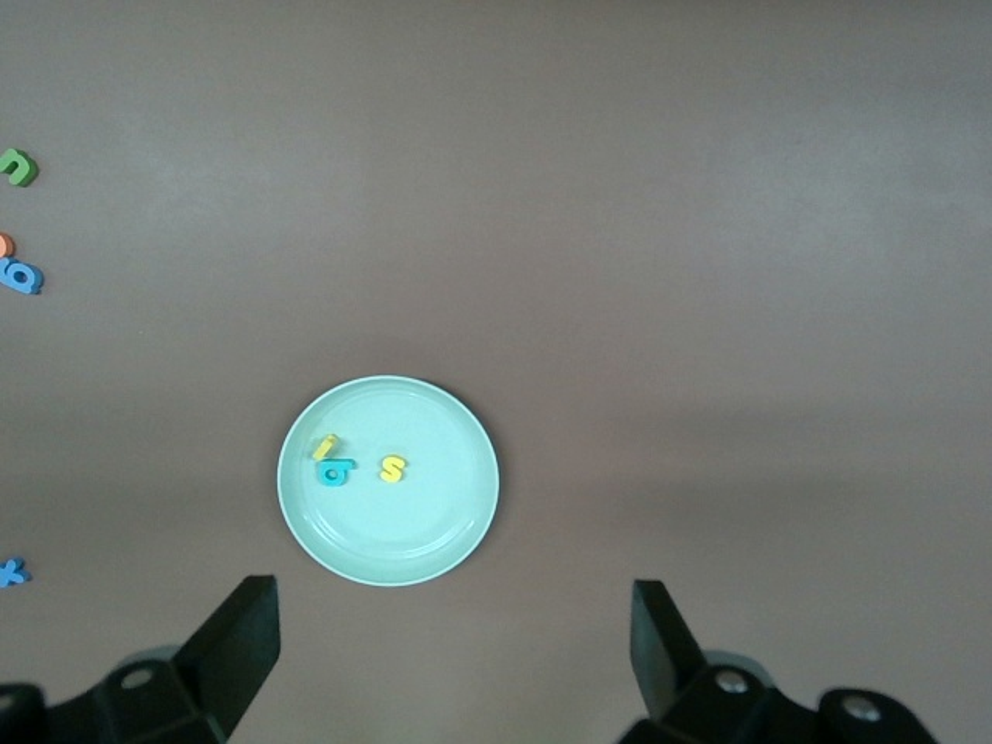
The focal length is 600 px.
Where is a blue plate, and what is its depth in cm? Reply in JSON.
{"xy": [380, 533], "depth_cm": 56.8}
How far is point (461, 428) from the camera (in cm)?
54.6
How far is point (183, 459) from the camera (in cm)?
55.8
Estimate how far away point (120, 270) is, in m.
0.528
